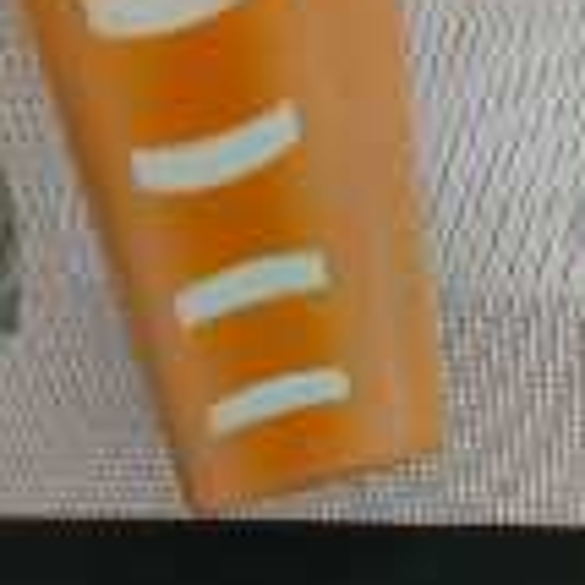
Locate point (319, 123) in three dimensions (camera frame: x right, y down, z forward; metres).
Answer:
(0.003, -0.015, 0.078)

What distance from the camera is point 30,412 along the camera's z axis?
0.420 feet

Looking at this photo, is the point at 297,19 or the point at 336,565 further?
the point at 336,565

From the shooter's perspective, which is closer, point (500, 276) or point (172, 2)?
point (172, 2)

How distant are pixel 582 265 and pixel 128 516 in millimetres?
95

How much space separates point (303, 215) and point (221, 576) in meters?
0.085

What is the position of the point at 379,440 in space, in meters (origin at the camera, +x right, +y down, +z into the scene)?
(0.013, 0.016, 0.096)

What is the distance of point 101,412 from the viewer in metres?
0.128

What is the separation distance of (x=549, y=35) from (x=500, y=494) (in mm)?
69

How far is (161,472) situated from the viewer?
13.3cm

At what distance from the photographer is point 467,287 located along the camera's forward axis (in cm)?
11.7

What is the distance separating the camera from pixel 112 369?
124 millimetres

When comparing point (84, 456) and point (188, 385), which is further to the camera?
point (84, 456)

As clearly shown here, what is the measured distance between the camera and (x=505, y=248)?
11.4 centimetres

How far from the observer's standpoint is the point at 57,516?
138mm

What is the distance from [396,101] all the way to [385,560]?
0.085 meters

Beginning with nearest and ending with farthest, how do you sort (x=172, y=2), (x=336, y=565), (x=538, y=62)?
(x=172, y=2)
(x=538, y=62)
(x=336, y=565)

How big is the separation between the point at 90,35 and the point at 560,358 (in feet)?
0.300

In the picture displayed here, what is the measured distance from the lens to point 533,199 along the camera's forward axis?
11.1 centimetres

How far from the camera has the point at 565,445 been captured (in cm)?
13.0

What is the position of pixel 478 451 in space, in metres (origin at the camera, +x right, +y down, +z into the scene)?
(0.036, 0.023, 0.131)

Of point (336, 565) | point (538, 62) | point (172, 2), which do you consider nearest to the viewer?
point (172, 2)
